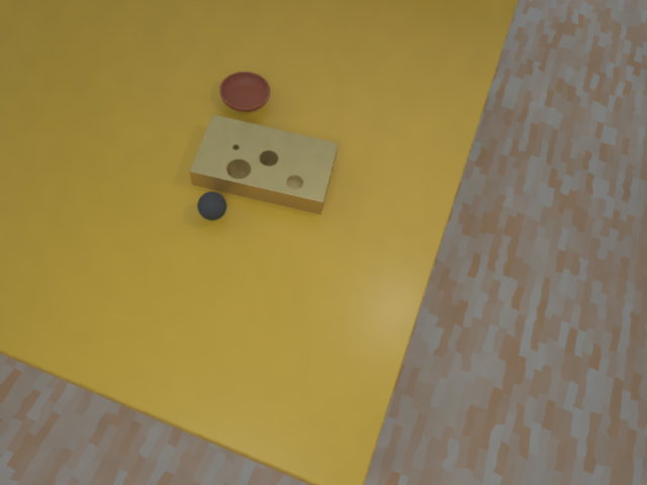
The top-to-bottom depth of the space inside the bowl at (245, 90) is 1.7cm.
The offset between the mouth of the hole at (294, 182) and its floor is 1.1cm.
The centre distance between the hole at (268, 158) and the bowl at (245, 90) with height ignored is 15.5cm.
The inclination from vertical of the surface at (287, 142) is 90°.
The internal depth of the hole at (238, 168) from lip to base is 3.0cm.
